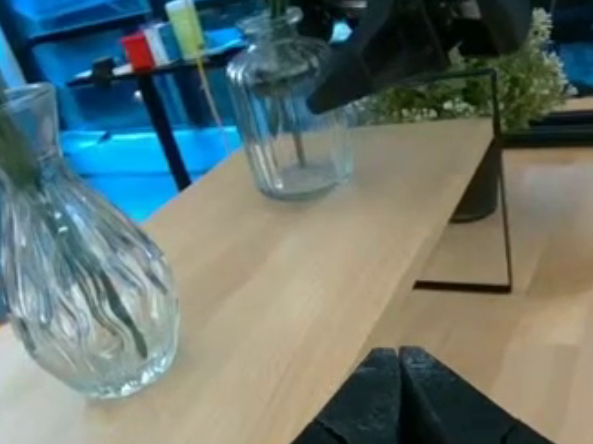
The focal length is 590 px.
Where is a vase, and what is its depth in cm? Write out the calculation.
Location: (90, 293)
Edge pixels: (11, 90), (128, 394)
Size in pixels = √((128 − 11)² + (394 − 90)²) = 326 px
True size ≈ 11.8 cm
Distance = focal length × true size / size in pixels = 590 × 11.8 / 326 = 21.4 cm
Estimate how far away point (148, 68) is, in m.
2.555
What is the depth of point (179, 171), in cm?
337.2
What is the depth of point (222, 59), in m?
2.460
